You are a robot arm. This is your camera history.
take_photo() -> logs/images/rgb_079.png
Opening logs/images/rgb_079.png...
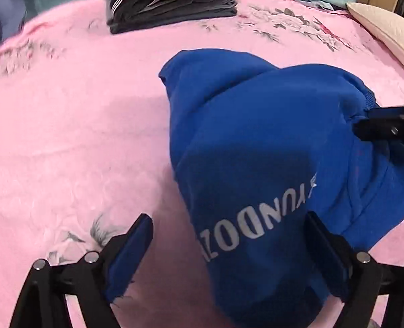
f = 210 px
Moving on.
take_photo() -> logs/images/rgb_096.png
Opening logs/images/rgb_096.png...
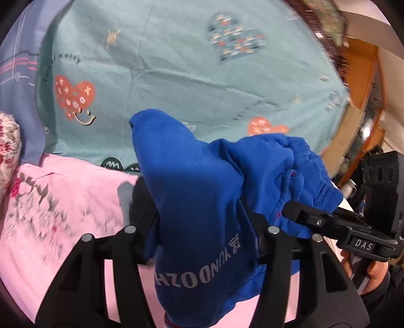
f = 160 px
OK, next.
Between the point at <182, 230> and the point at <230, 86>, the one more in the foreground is the point at <182, 230>.
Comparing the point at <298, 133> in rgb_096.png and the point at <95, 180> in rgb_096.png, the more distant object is the point at <298, 133> in rgb_096.png.
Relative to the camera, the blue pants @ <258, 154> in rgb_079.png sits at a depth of 101 mm.
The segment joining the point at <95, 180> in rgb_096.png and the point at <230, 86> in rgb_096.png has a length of 437 mm.
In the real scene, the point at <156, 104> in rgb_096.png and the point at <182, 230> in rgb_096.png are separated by 332 mm, point to point.
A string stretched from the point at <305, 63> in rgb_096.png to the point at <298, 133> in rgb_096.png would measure 288 mm.
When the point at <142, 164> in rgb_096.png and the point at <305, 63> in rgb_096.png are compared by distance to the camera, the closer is the point at <142, 164> in rgb_096.png.
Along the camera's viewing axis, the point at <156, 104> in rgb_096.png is 349 mm out.
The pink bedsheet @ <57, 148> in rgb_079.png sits 165 mm from the camera.
